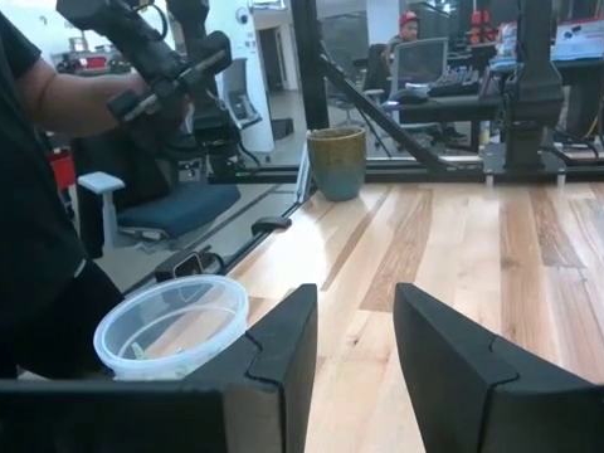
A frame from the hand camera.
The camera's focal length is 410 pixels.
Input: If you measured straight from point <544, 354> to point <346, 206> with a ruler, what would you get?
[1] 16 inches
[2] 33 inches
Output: 1
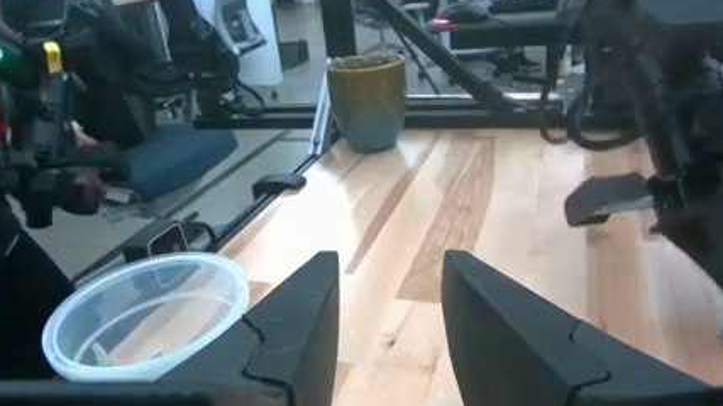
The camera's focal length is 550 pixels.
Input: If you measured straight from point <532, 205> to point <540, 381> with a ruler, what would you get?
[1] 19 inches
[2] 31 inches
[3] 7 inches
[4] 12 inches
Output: 1
